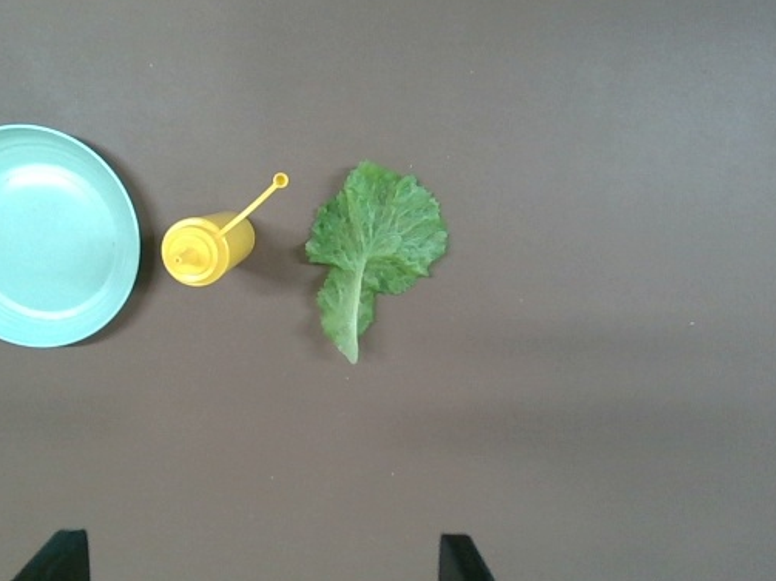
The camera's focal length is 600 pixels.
Q: Are both of these false from the camera's view: 'the yellow squeeze bottle at column 204, row 247 is right of the gripper' and 'the gripper is left of the yellow squeeze bottle at column 204, row 247'?
A: Yes.
Q: Reading the objects left to right like words in a sentence, does the yellow squeeze bottle at column 204, row 247 come after or before the green lettuce leaf?
A: Before.
Q: Is the green lettuce leaf inside a full-height crop that spans from the image's right edge to the gripper?
A: Yes.
